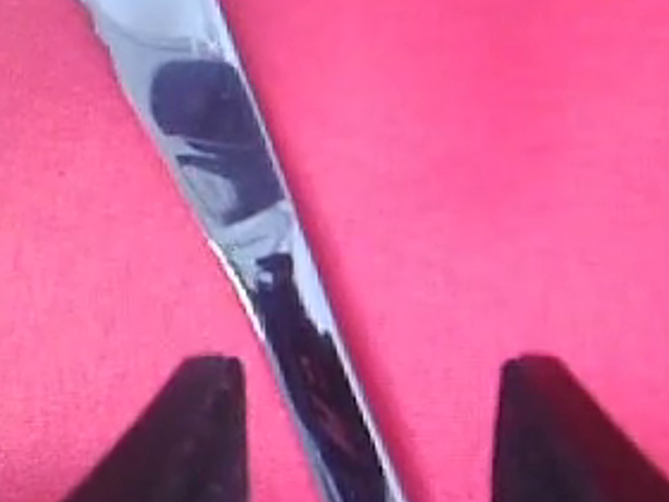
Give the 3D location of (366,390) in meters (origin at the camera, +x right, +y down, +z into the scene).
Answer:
(0.004, 0.017, 0.151)

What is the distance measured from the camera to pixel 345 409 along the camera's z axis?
0.151 meters

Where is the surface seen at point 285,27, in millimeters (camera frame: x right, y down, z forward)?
(-6, -28, 146)

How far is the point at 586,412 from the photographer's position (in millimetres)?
104

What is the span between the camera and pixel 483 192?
0.149 m

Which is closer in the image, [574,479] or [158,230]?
[574,479]

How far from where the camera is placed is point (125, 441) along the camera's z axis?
0.327ft

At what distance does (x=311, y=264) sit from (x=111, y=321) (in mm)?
26

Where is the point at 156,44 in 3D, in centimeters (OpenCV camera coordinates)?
(-2.2, -2.6, 14.5)

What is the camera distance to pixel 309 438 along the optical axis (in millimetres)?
151

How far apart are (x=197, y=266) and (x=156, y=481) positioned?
5.8 centimetres

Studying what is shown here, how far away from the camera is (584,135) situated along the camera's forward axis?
149 mm

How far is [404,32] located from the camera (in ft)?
0.480

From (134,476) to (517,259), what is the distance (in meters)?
0.070

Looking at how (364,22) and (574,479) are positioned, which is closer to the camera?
(574,479)

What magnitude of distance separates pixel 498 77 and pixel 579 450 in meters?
0.063

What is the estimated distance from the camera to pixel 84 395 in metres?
0.149

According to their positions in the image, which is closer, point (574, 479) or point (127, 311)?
point (574, 479)

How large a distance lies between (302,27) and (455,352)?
0.045 metres

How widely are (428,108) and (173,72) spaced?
1.28 inches

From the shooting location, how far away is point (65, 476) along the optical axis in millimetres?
150
